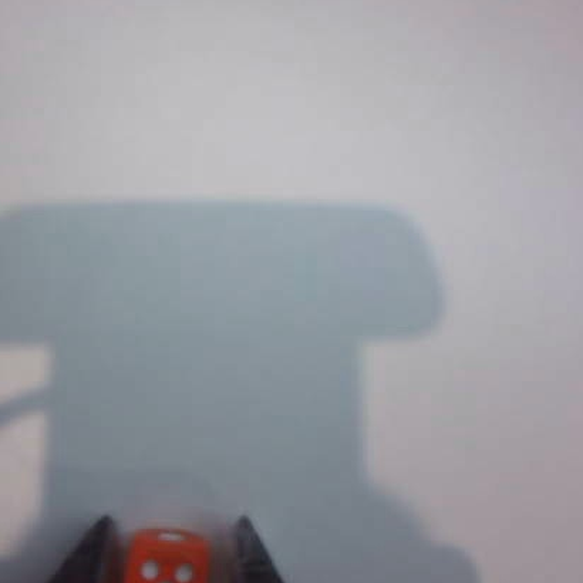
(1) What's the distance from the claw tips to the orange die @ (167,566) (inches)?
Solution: About 0.3 in from the orange die @ (167,566).
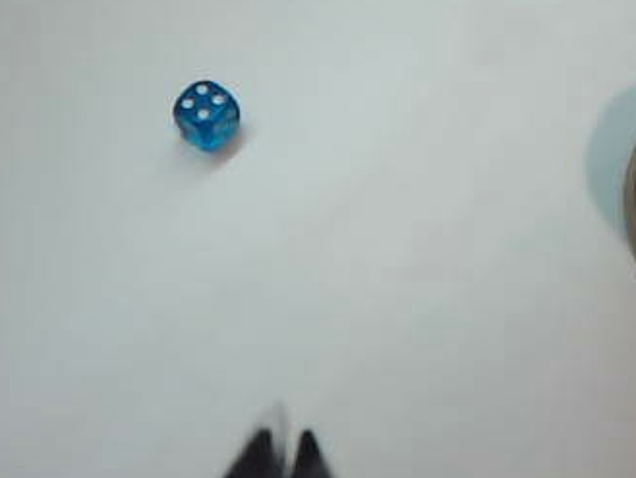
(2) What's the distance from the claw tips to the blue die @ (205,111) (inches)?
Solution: About 4.5 in from the blue die @ (205,111).
